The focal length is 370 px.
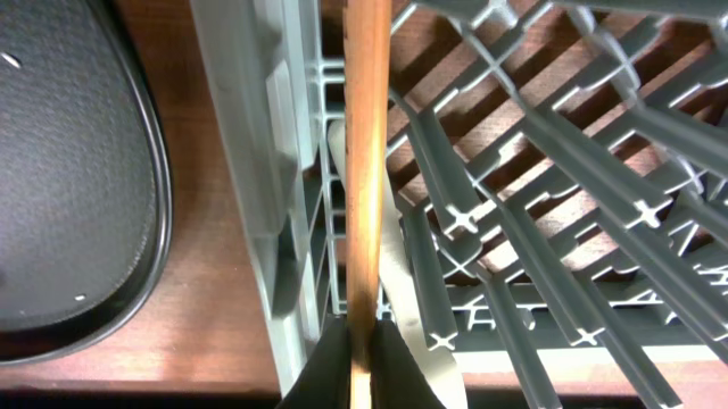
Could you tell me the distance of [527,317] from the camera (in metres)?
0.240

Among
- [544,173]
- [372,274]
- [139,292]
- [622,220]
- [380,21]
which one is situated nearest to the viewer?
[380,21]

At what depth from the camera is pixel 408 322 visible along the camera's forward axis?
5.96 inches

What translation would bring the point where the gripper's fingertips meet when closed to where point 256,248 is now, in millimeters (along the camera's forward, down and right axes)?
(6, -23, -28)

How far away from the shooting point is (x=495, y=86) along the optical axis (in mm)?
175

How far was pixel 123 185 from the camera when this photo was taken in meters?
0.201

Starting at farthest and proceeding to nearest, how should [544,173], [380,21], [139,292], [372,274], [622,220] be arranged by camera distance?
[139,292]
[544,173]
[622,220]
[372,274]
[380,21]

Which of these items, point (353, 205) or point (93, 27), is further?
point (93, 27)

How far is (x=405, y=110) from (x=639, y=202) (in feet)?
0.327

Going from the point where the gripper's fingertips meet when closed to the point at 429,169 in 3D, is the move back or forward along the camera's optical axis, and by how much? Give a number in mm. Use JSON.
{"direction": "forward", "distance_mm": 41}

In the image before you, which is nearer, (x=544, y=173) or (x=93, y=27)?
(x=93, y=27)

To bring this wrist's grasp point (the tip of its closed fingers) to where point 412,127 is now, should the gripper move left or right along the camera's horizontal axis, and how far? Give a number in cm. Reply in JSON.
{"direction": "right", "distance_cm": 2.3}

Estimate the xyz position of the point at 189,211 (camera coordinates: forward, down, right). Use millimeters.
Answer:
(216, 5, -101)

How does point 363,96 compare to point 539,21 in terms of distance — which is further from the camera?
point 539,21

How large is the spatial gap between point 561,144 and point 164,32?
0.175 m

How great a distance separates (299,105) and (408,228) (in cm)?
8.9

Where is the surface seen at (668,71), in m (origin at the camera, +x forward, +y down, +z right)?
(0.171, -0.062, 0.144)

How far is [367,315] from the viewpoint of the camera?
0.089m

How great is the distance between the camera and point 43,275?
0.238 m

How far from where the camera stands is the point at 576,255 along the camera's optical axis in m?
0.231

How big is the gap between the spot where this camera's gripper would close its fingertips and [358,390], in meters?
0.016

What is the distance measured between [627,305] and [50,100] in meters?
0.367

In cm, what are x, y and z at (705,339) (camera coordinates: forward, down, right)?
(14.1, 5.2, 13.3)

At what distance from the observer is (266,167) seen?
9.4 centimetres

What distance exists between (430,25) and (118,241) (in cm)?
21.3

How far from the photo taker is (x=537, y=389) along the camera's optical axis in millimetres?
169

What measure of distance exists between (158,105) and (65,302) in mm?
171
